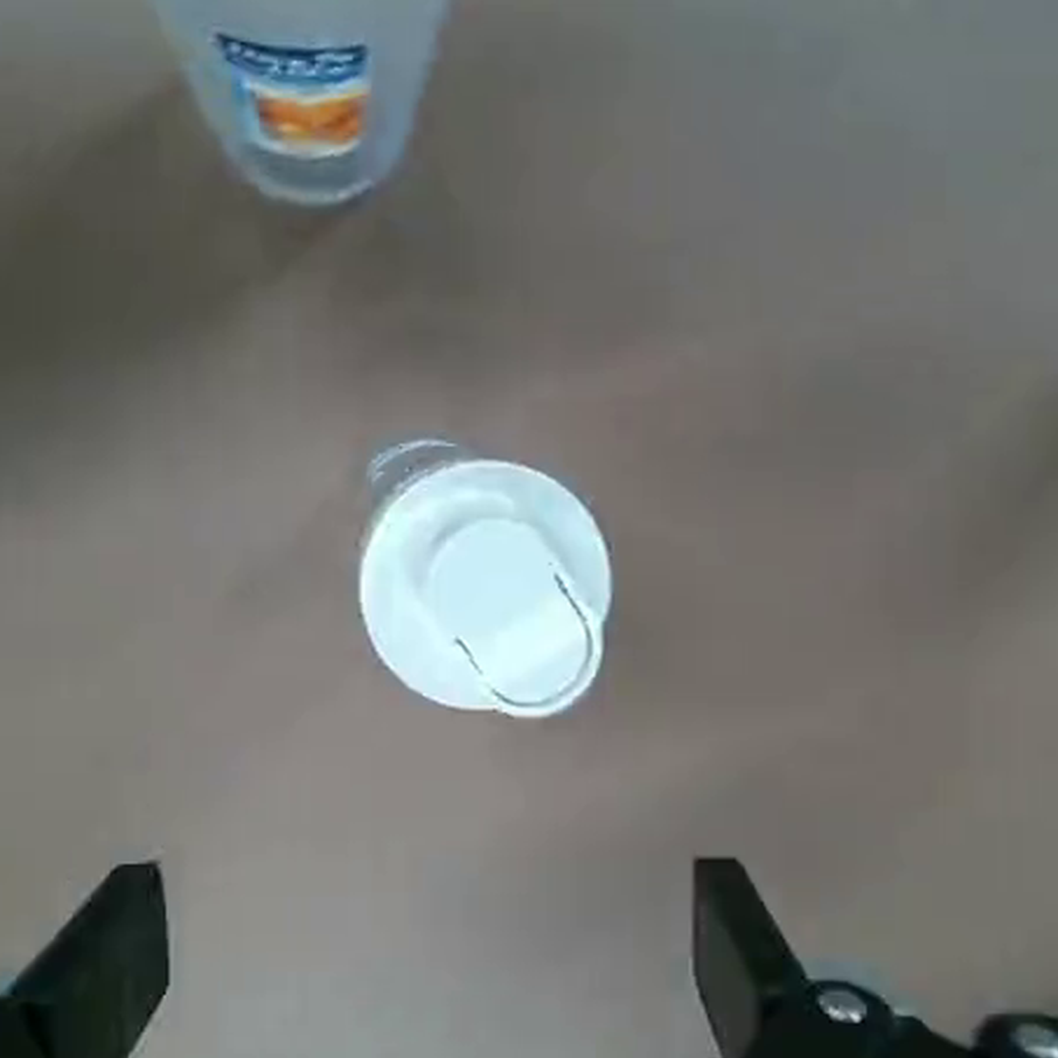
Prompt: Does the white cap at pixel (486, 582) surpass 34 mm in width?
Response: yes

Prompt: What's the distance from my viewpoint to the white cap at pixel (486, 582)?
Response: about 18.1 cm

